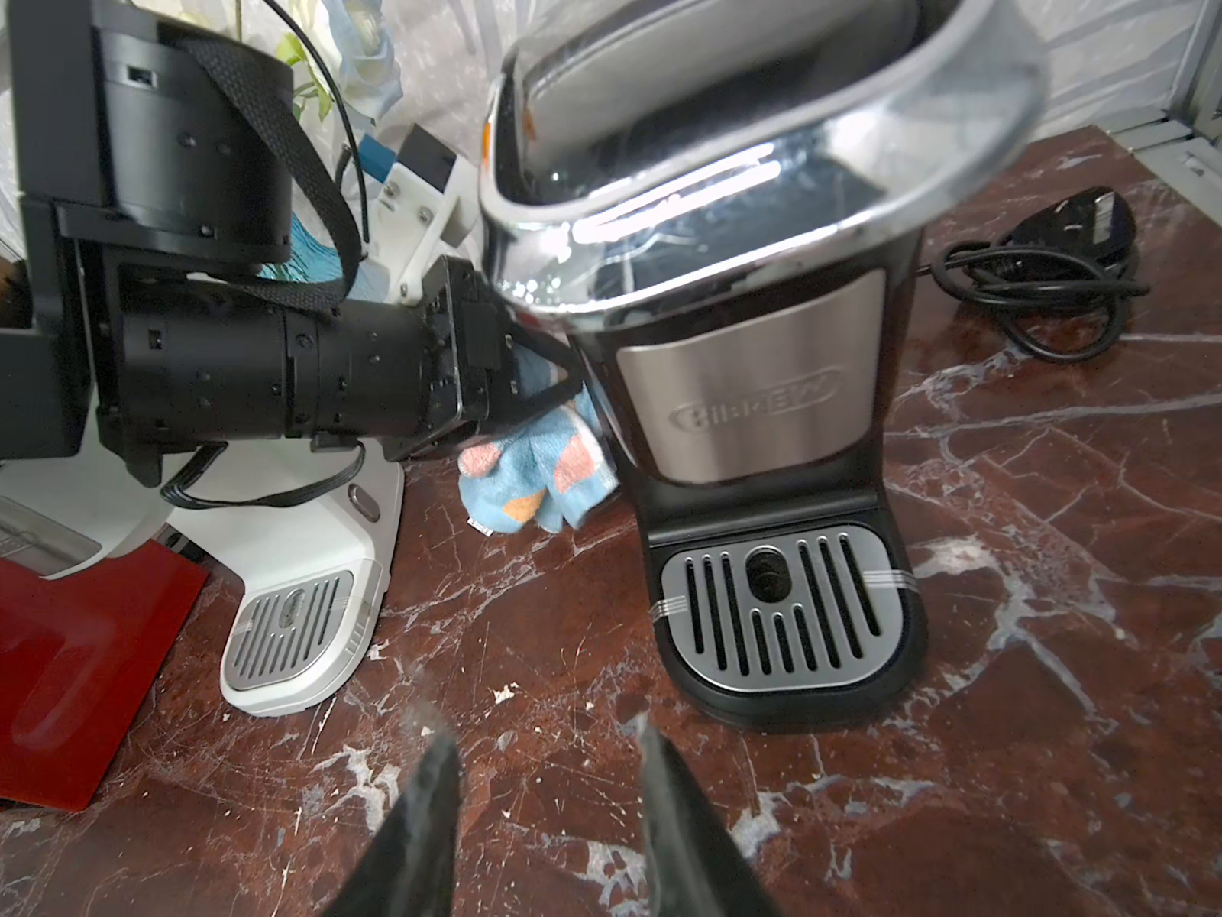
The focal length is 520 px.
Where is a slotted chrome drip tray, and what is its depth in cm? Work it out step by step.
Location: (783, 613)
Opposite edges: (775, 537), (800, 689)
Size in the image = √((800 - 775)² + (689 - 537)²) = 154 px
True size ≈ 6.7 cm
Distance from the camera = focal length · true size / size in the image = 520 · 6.7 / 154 = 22.6 cm
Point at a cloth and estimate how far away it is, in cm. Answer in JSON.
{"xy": [539, 475], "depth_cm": 26.6}
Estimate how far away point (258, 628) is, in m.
0.38
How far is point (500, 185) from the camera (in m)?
0.13
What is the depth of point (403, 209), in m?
0.25
